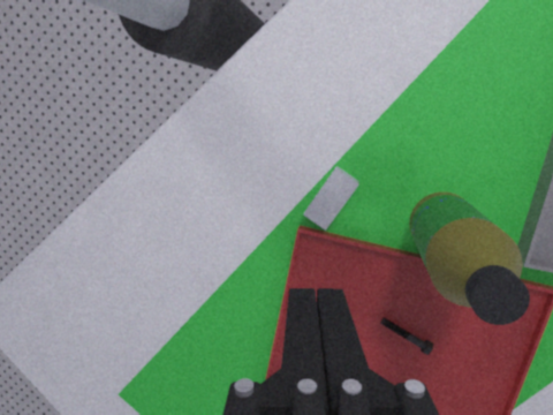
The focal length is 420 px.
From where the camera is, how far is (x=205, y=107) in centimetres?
40.0

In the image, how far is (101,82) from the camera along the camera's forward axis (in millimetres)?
1249

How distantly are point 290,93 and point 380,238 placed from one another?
15.9 cm

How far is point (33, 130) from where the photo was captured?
132.7 centimetres

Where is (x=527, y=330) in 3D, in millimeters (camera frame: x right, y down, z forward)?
(236, 115, 382)

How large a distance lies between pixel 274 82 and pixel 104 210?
0.22 meters

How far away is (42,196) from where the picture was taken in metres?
1.37

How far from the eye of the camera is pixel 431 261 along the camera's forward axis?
27.2 cm

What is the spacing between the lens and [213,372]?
1.514ft

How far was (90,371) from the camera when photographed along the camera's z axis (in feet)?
1.63

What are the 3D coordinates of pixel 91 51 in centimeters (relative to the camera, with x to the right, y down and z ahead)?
(-53.7, -45.5, 123.4)

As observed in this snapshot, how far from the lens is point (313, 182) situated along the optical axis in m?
0.40

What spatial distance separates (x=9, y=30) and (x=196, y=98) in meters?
1.20

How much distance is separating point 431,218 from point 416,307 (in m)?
0.12
